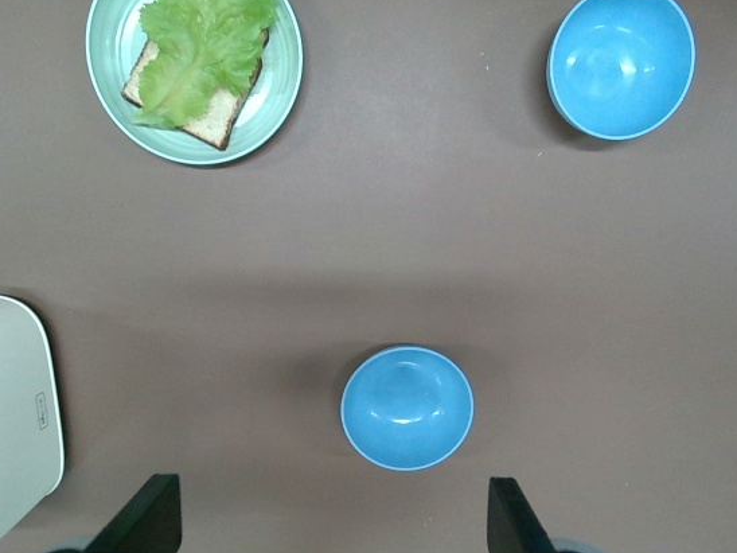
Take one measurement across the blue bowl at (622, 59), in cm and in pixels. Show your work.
Actual size ≈ 13.1 cm
Edge pixels: (557, 35), (687, 87)
Size in pixels = √((687 − 557)² + (87 − 35)²) = 140 px
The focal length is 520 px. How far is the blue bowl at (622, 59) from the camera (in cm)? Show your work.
Depth = focal length × actual size / size in pixels = 520 × 13.1 / 140 = 48.7 cm
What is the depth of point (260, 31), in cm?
48.0
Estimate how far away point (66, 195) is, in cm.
52.5
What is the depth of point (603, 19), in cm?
49.8
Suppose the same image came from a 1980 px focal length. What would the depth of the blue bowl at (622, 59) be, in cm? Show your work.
Depth = focal length × actual size / size in pixels = 1980 × 13.1 / 140 = 185.3 cm
